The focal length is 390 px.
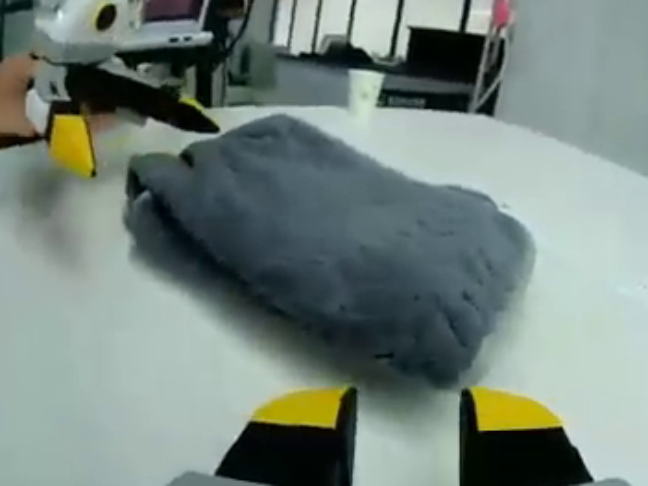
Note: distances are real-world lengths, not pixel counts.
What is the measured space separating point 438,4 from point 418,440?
170.67 inches

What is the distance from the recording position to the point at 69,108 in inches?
8.01

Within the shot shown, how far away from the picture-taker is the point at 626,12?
156.7 cm

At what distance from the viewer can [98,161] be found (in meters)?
0.390

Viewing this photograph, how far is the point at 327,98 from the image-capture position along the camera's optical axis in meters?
2.354

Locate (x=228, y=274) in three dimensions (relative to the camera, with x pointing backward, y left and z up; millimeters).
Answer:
(-232, 59, -19)

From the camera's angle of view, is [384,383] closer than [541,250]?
Yes

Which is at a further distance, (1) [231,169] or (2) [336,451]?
(1) [231,169]

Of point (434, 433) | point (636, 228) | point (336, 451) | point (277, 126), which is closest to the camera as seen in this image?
point (336, 451)

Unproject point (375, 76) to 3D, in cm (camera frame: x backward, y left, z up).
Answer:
(-70.3, -9.3, 32.1)

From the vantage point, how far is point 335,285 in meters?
0.167

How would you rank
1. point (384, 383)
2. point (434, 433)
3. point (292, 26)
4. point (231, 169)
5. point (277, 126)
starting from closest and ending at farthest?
point (434, 433), point (384, 383), point (231, 169), point (277, 126), point (292, 26)

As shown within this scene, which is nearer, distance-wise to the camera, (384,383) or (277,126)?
(384,383)

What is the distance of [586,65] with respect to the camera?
1.909 metres

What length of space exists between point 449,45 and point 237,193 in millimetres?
3409

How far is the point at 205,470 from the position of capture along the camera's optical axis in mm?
121

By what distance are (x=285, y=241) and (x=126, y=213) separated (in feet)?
0.558

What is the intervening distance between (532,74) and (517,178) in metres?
2.343

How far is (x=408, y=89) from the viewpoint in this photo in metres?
2.290

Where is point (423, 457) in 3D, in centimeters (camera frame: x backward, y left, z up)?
(-13.2, -3.5, -8.4)

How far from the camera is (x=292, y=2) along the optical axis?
5.404 m

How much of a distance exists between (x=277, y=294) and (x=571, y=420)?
149mm

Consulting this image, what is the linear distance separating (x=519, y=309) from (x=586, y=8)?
2689 millimetres
